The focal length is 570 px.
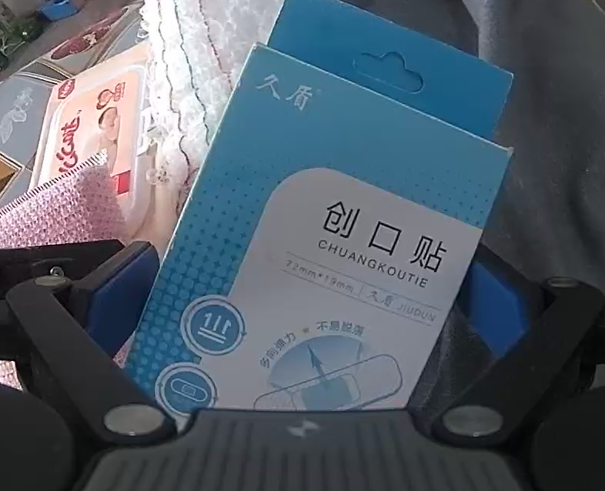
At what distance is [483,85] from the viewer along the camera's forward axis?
123 mm

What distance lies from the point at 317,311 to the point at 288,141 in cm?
3.5

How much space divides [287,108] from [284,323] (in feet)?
0.145

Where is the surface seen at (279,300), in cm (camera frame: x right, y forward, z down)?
(-0.5, 12.0, 1.1)

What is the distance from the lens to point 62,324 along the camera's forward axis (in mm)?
83

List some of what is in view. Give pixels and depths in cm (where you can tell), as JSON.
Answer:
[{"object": "wipes", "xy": [95, 125]}, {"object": "sponge", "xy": [49, 213], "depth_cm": 23.2}]

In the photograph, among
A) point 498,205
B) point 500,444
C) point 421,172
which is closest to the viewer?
point 500,444

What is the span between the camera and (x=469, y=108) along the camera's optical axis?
4.95 inches

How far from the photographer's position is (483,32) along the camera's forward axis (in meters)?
0.194

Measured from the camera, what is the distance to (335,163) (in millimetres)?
116

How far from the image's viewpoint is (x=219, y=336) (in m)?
0.122

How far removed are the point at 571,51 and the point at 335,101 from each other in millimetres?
127

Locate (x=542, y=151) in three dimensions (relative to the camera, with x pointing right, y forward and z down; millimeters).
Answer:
(79, 178, -29)

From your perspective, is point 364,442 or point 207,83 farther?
point 207,83

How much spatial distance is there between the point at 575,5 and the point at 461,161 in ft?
0.440

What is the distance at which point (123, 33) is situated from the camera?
404 mm

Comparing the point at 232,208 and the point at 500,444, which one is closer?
the point at 500,444

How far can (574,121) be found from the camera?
179 mm
